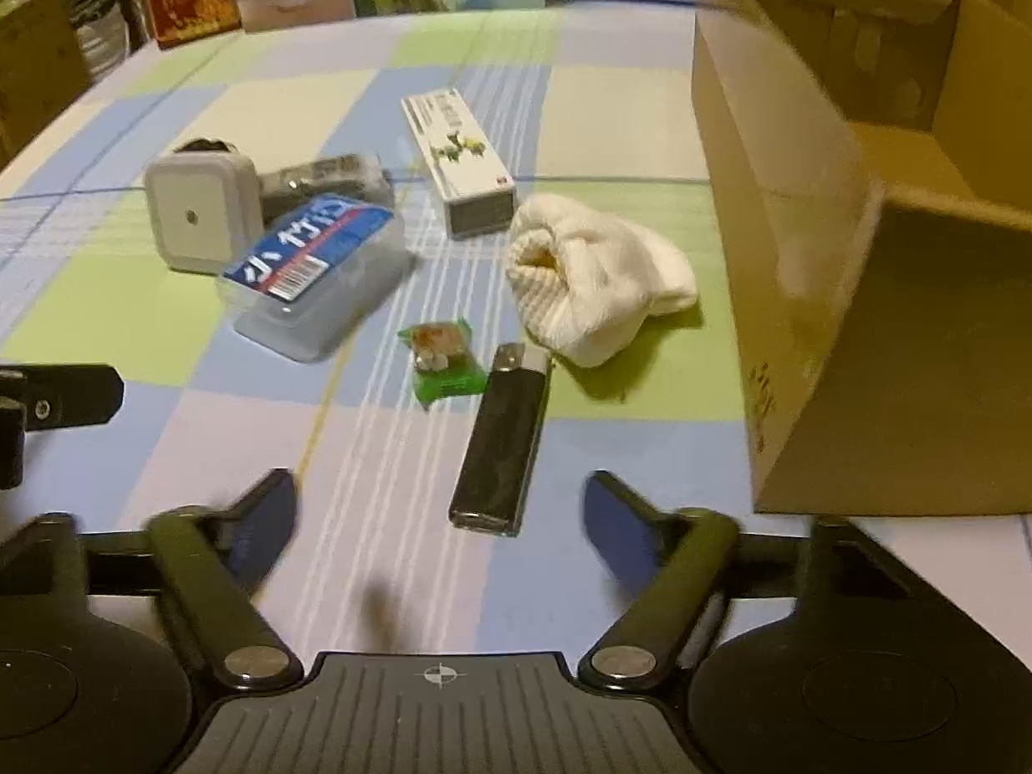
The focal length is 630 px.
Poking the brown cardboard box at (907, 158) so it moves toward the image's vertical centre line: left or right side?
Answer: right
Suppose the image is cut in two down the middle and only the left piece is saved. Is the brown cardboard box at (907, 158) in the saved piece?
Answer: no
